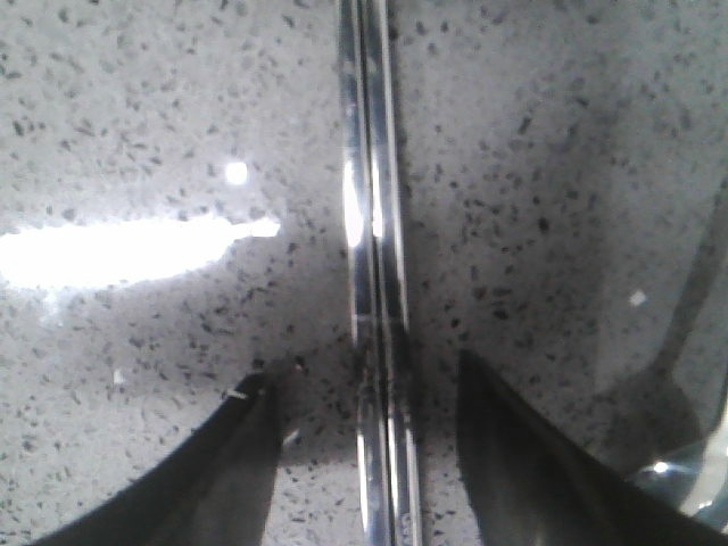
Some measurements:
[request] Tell me how far into the scene the spot at pixel x=400, y=81 sits, measured from the camera.
[reply] It's about 10.7 centimetres away.
[request] Depth check: is the spot at pixel x=428, y=477 in front of the spot at pixel x=212, y=126 from the camera's point of view?
[reply] Nope.
[request] Would you say the spot at pixel x=555, y=211 sits under 6 centimetres away from the camera?
[reply] Nope.
[request] The spot at pixel x=555, y=211 from the spot at pixel x=212, y=126, distance?
[reply] approx 7.1 centimetres
[request] I'd like the distance from the camera to the spot at pixel x=90, y=240.
[reply] I'd estimate 11.3 centimetres.
[request] Please give distance of the spot at pixel x=400, y=81 from the spot at pixel x=90, y=240.
[reply] I'd say 6.9 centimetres.
